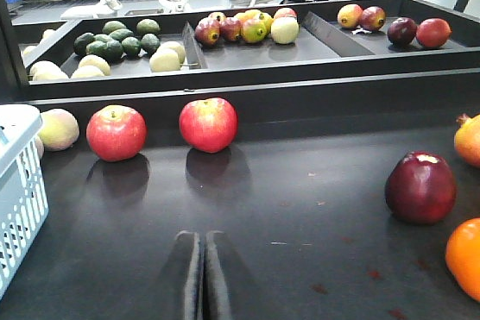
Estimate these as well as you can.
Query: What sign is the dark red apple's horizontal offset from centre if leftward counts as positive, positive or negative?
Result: negative
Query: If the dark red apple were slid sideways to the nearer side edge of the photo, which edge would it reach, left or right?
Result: right
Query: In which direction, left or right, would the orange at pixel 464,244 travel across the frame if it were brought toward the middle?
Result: left
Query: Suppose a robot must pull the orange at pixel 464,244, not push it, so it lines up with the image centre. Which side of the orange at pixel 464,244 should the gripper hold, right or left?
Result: left
